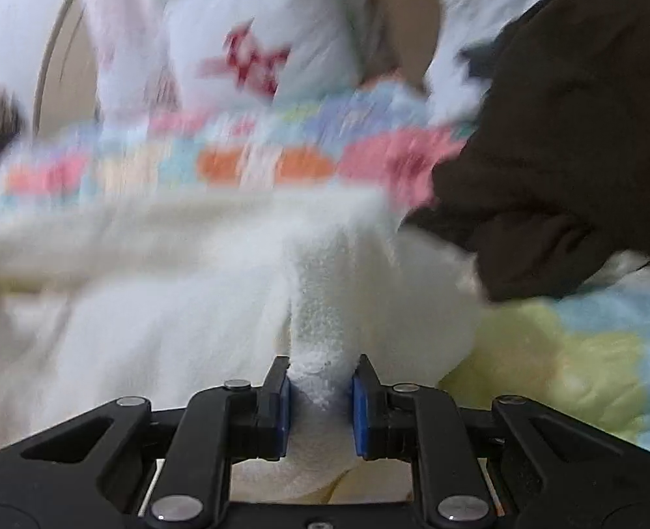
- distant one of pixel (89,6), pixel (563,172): Pixel (89,6).
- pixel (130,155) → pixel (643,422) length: 70 cm.
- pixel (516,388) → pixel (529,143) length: 20 cm.
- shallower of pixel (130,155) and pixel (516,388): Pixel (516,388).
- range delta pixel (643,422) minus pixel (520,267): -12 cm.
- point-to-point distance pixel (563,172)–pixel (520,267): 8 cm.
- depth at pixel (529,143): 34 cm.
